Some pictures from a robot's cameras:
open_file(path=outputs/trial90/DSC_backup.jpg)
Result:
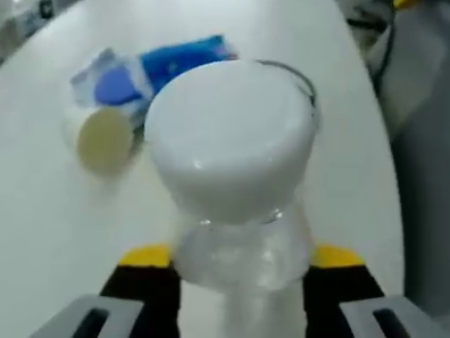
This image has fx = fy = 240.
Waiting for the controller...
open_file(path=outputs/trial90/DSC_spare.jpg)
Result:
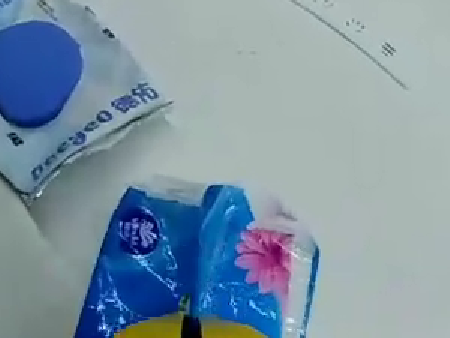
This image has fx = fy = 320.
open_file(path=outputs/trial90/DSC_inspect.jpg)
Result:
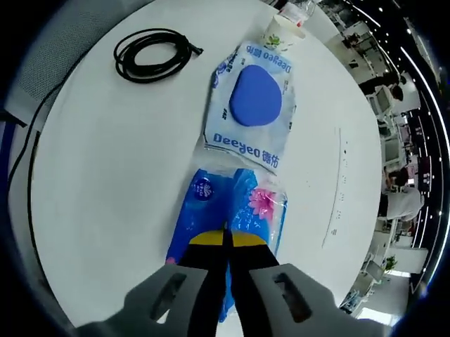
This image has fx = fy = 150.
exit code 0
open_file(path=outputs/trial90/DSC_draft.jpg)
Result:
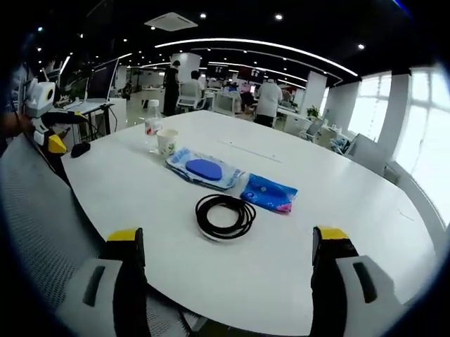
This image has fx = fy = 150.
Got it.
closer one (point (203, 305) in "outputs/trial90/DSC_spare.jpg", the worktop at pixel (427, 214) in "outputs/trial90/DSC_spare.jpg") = point (203, 305) in "outputs/trial90/DSC_spare.jpg"
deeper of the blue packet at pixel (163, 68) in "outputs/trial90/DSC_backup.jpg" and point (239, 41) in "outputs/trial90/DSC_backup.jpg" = point (239, 41) in "outputs/trial90/DSC_backup.jpg"
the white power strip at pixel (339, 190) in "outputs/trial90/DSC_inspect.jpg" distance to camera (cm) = 26.6
